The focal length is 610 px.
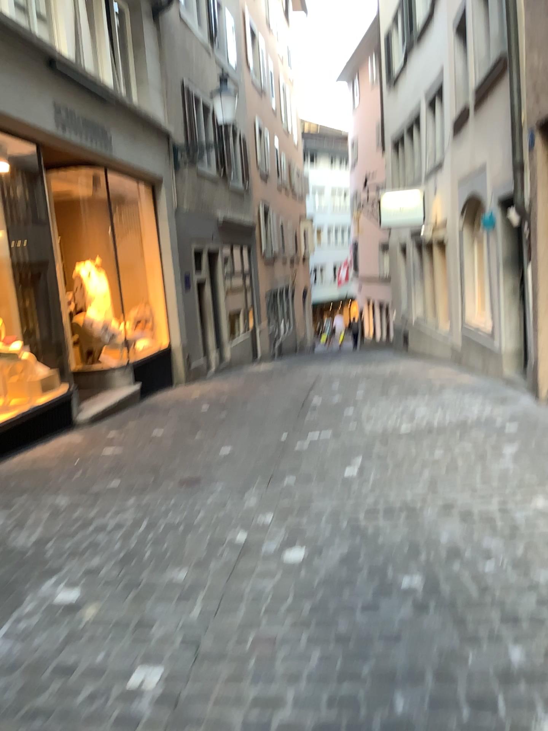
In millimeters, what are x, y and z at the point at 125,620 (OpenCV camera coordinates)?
(-627, 1117, 2594)

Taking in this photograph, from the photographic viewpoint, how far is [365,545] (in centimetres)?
322

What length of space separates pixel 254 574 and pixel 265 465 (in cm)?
183

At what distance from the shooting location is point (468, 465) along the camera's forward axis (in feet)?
14.7

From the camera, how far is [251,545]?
3344mm

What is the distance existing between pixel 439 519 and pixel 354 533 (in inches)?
20.3

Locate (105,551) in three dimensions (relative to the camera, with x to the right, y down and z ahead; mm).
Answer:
(-913, 1057, 3324)

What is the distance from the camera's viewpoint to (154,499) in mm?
4102

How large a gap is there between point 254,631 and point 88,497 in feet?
6.88

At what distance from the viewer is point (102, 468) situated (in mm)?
4805

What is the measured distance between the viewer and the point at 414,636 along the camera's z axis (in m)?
2.34

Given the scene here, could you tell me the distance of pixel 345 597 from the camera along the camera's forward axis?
2.69m

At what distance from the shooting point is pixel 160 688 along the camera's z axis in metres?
2.13

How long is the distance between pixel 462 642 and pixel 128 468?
10.2 ft

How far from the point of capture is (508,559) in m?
2.91

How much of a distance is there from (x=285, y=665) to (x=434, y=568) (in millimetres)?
989

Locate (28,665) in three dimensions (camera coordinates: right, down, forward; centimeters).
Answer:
(-91, 115, 228)
